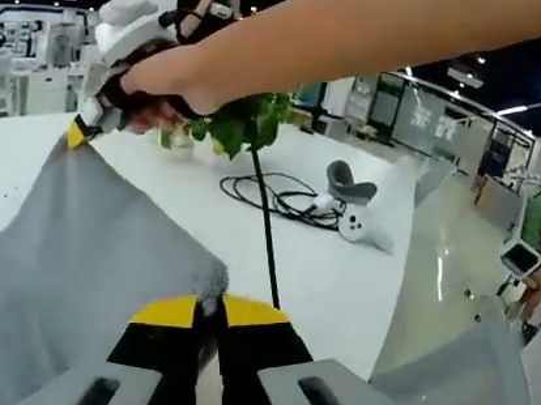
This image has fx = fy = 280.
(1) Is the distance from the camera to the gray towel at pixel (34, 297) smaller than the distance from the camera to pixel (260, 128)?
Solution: Yes.
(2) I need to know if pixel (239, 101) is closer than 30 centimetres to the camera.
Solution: No.
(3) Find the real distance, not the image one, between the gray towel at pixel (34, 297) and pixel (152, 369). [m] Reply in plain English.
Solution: In the real scene, the gray towel at pixel (34, 297) and pixel (152, 369) are separated by 0.268 metres, point to point.
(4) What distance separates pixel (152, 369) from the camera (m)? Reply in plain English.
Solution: From the lens, pixel (152, 369) is about 0.062 metres away.
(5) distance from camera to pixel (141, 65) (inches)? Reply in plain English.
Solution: The depth of pixel (141, 65) is 8.3 inches.
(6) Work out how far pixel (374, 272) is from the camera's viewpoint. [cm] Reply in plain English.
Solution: Seen from the camera, pixel (374, 272) lies at a depth of 49.7 centimetres.
